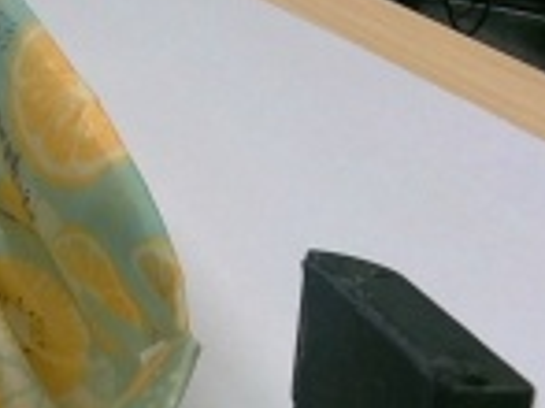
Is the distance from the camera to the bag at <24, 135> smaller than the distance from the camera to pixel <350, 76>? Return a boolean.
true

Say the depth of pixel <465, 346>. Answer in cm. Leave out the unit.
8

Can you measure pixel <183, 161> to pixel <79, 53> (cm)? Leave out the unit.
9

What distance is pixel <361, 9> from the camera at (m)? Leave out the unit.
0.50

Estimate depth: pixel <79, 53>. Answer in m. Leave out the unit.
0.39

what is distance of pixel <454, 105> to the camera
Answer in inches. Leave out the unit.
16

